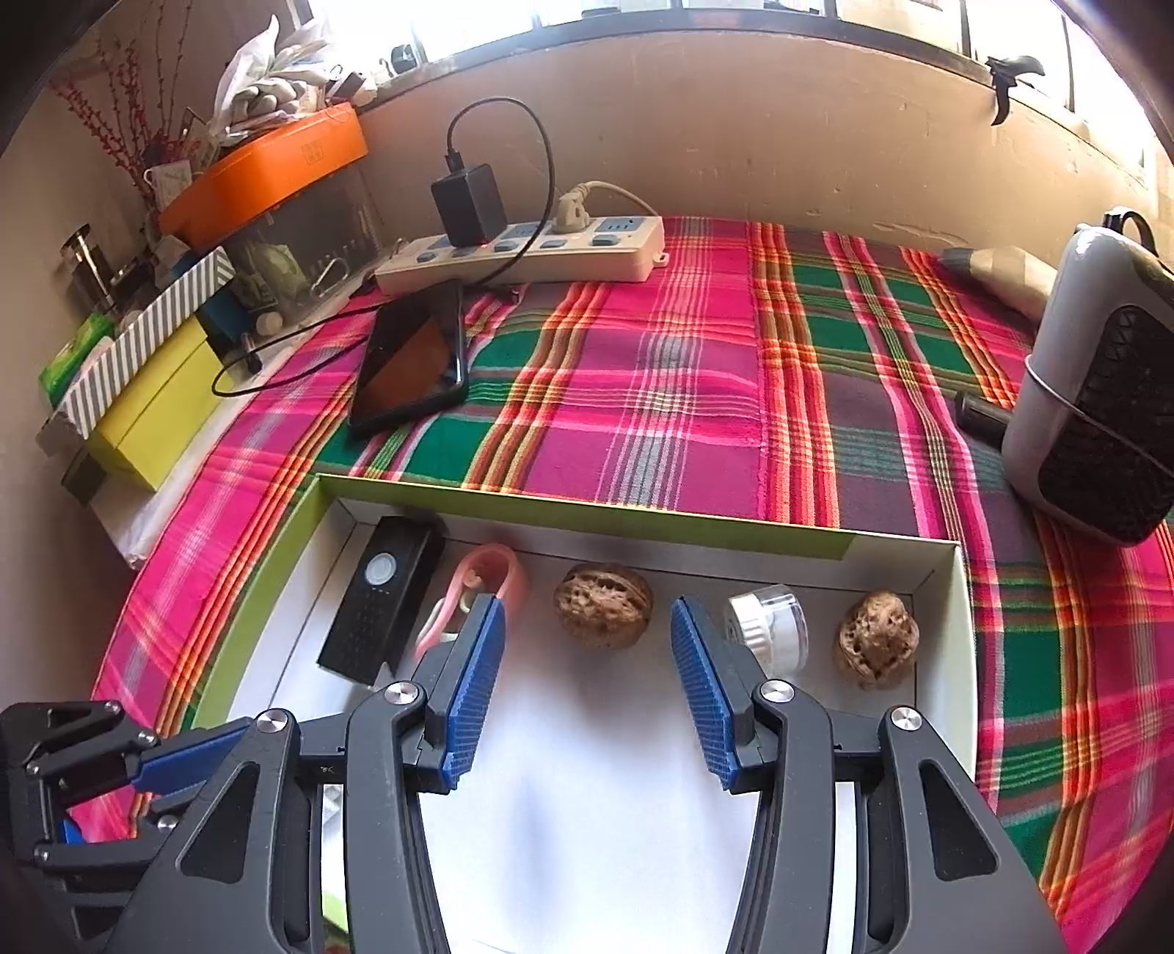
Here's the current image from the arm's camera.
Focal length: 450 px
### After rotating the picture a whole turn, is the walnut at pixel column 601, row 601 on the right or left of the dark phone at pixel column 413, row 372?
Right

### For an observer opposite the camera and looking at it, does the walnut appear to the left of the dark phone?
Yes

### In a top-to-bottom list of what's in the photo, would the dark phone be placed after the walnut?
No

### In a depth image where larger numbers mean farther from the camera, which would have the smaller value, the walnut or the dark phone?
The walnut

